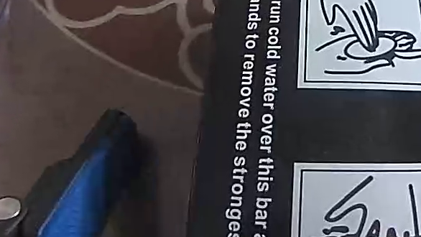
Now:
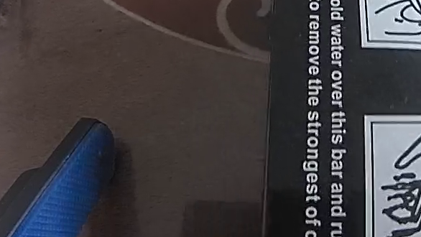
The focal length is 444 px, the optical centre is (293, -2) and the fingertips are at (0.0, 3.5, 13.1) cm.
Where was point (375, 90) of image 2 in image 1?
[309, 135]
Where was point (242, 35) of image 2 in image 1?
[201, 73]
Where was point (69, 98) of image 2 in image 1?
[40, 131]
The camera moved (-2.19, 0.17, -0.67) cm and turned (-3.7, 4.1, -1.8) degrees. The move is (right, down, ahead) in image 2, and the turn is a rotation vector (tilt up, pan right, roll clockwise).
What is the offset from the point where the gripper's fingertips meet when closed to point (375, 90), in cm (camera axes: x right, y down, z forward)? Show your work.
Same point in image 1: (309, 135)
Lens distortion: small
Without the rotation = (309, 135) rotated by (3.7, -4.1, 1.8) degrees = (273, 104)
Disparity in x = 273 − 375 = -102 px
Pixels from centre = 273 − 293 = -20 px
Depth = (focal length × move right − pixels from centre × move ahead) ÷ disparity = (444 × (-2.19) − (-20) × (-0.67)) ÷ (-102) = (-972.36 − 13.4) ÷ (-102) = -985.76 ÷ (-102) = 9.7 cm
Right of the camera = (x − centre x) × depth ÷ focal length = (375 − 293) × 9.7 ÷ 444 = 1.8 cm
Down from the camera = (y − centre y) × depth ÷ focal length = (90 − (-2)) × 9.7 ÷ 444 = 2.0 cm
Offset = (right, down, depth) − fingertips = (1.8, 2.0, 9.7) − (0.0, 3.5, 13.1) = (1.8, -1.5, -3.4) cm
Would the fingertips close on that exact spot? no
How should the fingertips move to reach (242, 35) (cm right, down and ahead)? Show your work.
Same point in image 1: (201, 73)
Lens distortion: small
Without the rotation = (201, 73) rotated by (3.7, -4.1, 1.8) degrees = (166, 41)
Disparity in x = 166 − 242 = -76 px
Pixels from centre = 166 − 293 = -127 px
Depth = (focal length × move right − pixels from centre × move ahead) ÷ disparity = (444 × (-2.19) − (-127) × (-0.67)) ÷ (-76) = (-972.36 − 85.09) ÷ (-76) = -1057.45 ÷ (-76) = 13.9 cm
Right of the camera = (x − centre x) × depth ÷ focal length = (242 − 293) × 13.9 ÷ 444 = -1.6 cm
Down from the camera = (y − centre y) × depth ÷ focal length = (35 − (-2)) × 13.9 ÷ 444 = 1.2 cm
Offset = (right, down, depth) − fingertips = (-1.6, 1.2, 13.9) − (0.0, 3.5, 13.1) = (-1.6, -2.3, 0.8) cm
Would the fingertips close on that exact spot? no
